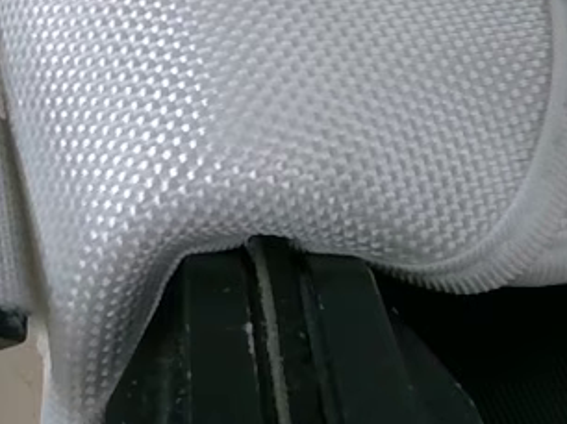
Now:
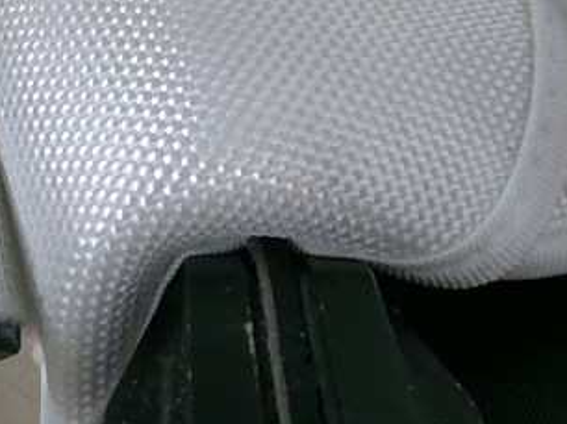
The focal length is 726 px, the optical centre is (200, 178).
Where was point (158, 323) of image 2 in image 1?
on the gripper
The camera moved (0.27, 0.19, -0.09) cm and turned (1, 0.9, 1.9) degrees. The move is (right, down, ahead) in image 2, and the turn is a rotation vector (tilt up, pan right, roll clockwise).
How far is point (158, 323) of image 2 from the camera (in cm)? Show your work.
In image 1: it moves with the camera, so can't triangulate
Depth by eye ≈ 6.6 cm
